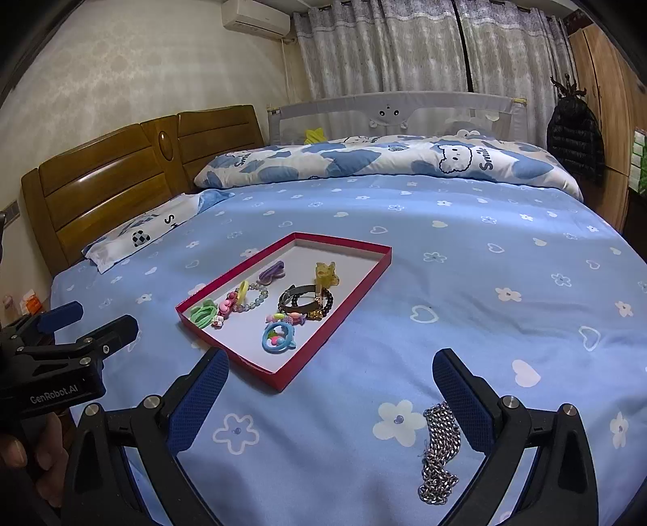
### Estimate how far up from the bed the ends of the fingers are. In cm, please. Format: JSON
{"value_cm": 10.0}

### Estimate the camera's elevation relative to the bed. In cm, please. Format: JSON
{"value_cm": 19.8}

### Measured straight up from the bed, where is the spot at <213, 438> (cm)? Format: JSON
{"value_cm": 0.0}

